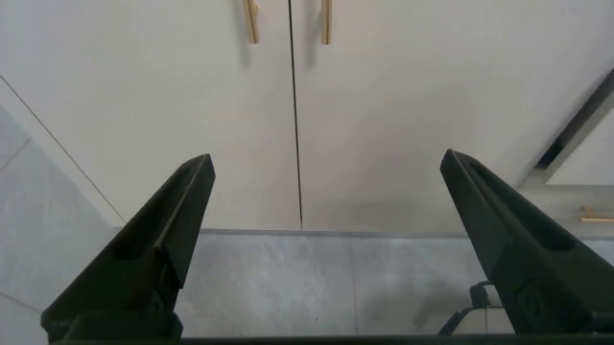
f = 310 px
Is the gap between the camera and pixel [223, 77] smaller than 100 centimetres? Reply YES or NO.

YES

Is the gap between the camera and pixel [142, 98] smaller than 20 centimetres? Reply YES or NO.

NO

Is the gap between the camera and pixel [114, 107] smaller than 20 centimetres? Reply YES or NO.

NO

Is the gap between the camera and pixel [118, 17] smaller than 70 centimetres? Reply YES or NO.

YES

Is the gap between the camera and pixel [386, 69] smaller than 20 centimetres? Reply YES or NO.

NO

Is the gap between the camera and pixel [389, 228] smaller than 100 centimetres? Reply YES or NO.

YES

